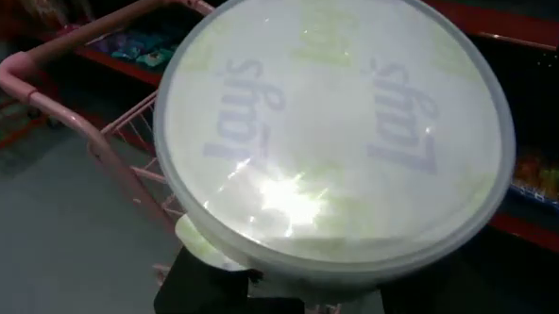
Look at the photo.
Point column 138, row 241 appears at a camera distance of 4.1 feet.
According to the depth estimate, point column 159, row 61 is 3.9 feet from the camera.
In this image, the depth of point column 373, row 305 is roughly 3.4 feet.
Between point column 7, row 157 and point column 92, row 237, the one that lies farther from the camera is point column 7, row 157.
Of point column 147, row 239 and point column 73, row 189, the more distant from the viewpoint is point column 73, row 189.
